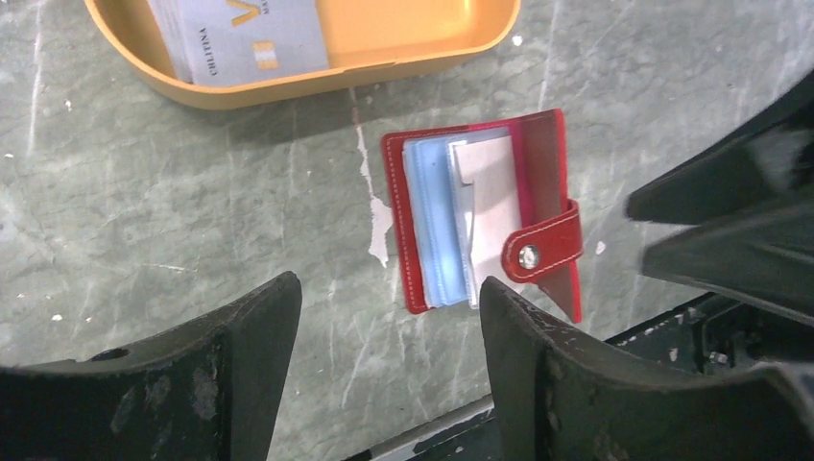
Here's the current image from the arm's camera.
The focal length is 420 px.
How far across, left or right, is the metal snap stud at <530, 254> from the jaws (metres)? Format: JSON Use signs: + is right.
Answer: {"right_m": 0.053}
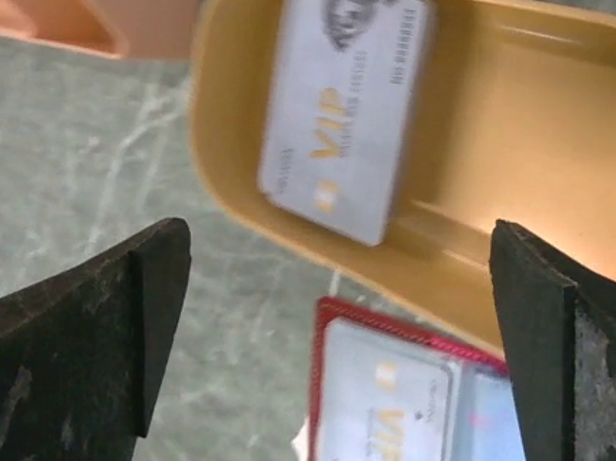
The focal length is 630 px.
How far across, left or right, is the pale VIP credit card at <353, 25> from the jaws (metres)? Format: JSON Positive means right.
Answer: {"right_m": 0.002}
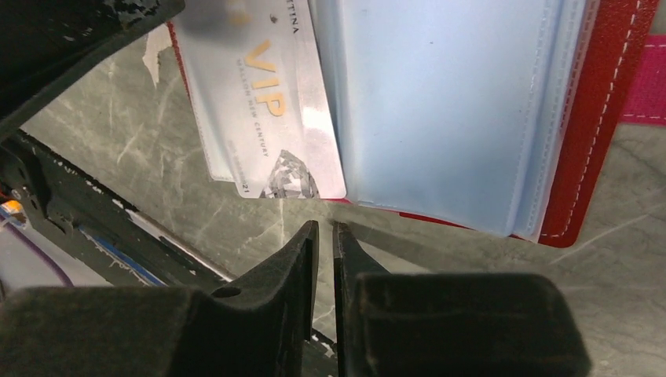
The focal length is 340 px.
How far across, left or right, is the pale VIP credit card at <246, 38> from the jaws (metres)? Format: JSON Count right as positive.
Answer: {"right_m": -0.028}
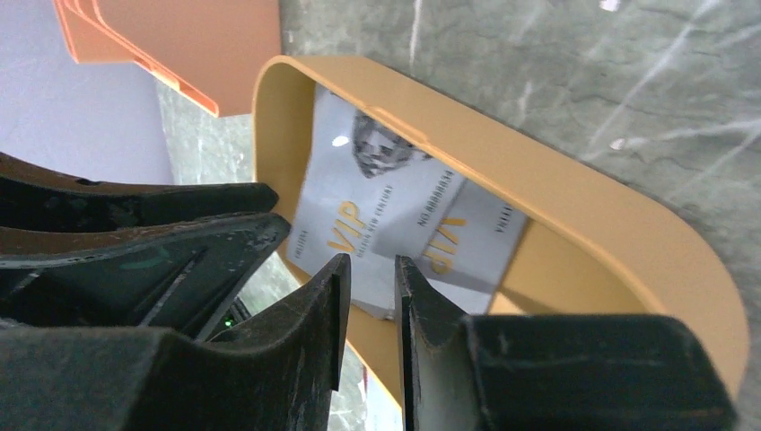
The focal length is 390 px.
How far across, left or right, is the pale VIP card at <463, 260> from the jaws (metres)? Format: JSON Use signs: + is right.
Answer: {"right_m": 0.033}
